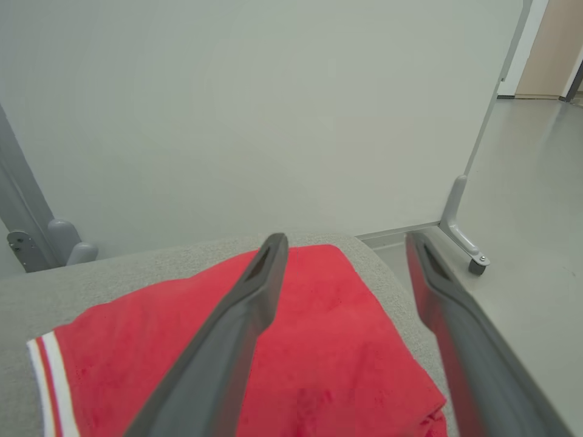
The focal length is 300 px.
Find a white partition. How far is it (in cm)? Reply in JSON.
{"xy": [251, 110], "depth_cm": 51.7}
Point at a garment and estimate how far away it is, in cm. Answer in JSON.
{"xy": [323, 340], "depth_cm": 20.1}
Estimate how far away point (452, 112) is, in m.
0.711
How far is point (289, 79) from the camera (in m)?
0.513
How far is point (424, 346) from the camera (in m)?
0.253
